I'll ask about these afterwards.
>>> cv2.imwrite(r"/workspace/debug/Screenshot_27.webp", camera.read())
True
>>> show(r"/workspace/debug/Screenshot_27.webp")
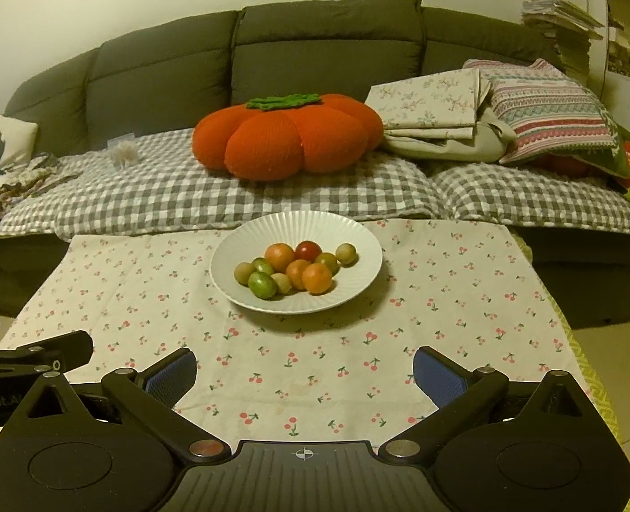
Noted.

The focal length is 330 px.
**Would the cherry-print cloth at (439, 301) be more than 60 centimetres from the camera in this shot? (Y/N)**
N

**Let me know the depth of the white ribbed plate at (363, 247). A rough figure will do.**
It's 43 centimetres away.

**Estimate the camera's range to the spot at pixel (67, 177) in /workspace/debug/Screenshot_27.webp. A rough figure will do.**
Maybe 77 centimetres.

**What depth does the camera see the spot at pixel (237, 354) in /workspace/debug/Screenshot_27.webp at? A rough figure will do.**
Looks like 34 centimetres.

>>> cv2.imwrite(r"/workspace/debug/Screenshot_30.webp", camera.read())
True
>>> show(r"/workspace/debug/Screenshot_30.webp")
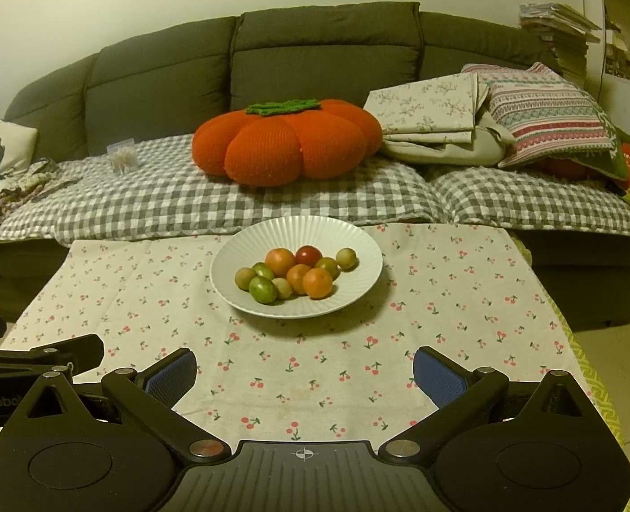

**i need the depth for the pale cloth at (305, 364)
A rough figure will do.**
33 centimetres or so.

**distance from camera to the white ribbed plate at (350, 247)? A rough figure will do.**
The depth is 45 centimetres.

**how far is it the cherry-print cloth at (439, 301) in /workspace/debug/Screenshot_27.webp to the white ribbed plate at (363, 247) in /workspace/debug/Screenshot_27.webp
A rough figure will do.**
12 centimetres

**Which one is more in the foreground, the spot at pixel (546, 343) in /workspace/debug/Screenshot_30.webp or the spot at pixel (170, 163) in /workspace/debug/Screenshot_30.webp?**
It looks like the spot at pixel (546, 343) in /workspace/debug/Screenshot_30.webp is nearer.

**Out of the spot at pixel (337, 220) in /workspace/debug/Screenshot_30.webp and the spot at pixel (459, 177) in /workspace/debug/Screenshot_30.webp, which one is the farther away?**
The spot at pixel (459, 177) in /workspace/debug/Screenshot_30.webp is further away.

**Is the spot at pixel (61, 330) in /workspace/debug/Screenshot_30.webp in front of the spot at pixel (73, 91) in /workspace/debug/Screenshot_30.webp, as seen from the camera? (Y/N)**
Y

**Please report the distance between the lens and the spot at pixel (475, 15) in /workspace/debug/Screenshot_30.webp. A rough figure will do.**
The spot at pixel (475, 15) in /workspace/debug/Screenshot_30.webp sits about 93 centimetres away.

